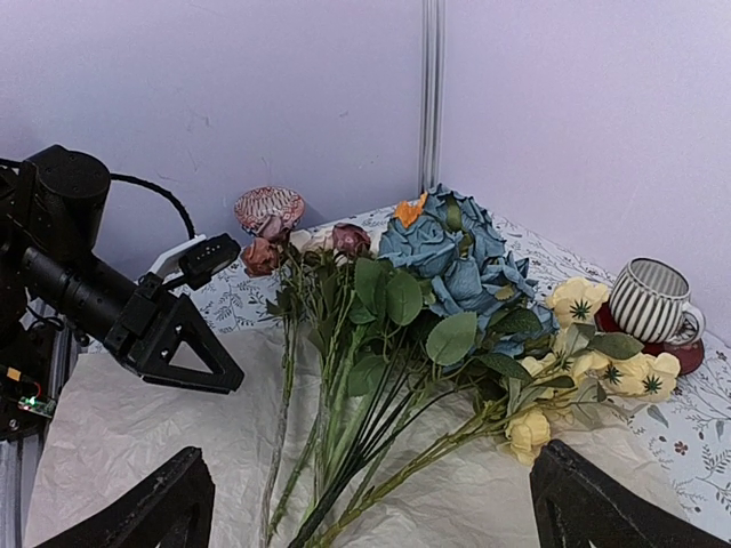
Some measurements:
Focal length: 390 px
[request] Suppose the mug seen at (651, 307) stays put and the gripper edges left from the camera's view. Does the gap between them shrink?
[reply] no
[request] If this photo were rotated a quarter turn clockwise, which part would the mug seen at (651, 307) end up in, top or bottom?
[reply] bottom
